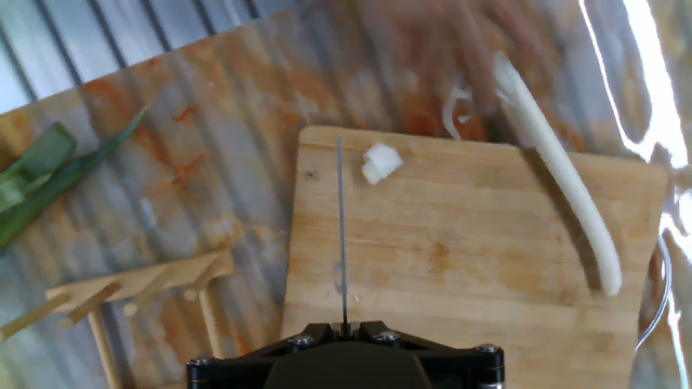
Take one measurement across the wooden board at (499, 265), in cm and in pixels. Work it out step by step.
True size ~ 33.0 cm
Endpoints: (291, 241), (644, 282)
Apparent size = sqrt((644 - 291)**2 + (282 - 241)**2) = 355 px
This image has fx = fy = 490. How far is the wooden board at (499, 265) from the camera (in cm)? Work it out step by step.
Depth = focal length * true size / apparent size = 490 * 33.0 / 355 = 45.5 cm
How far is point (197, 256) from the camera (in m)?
0.434
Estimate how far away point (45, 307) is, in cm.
40.1
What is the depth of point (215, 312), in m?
0.449
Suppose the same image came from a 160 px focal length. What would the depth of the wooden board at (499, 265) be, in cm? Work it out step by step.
Depth = focal length * true size / apparent size = 160 * 33.0 / 355 = 14.9 cm
